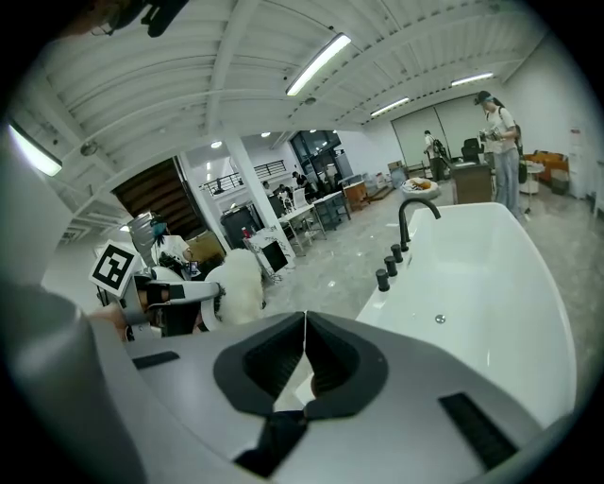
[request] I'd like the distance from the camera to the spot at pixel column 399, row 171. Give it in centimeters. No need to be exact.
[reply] About 421 cm from the camera.
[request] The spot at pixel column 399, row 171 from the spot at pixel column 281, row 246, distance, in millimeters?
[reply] I'd say 4961 mm.
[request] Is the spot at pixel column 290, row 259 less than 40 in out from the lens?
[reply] No
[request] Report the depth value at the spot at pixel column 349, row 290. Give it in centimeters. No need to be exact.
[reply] It's 139 cm away.
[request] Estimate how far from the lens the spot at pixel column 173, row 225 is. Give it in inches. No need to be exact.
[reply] 109 in, roughly.
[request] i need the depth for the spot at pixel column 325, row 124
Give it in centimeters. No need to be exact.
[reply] It's 341 cm away.
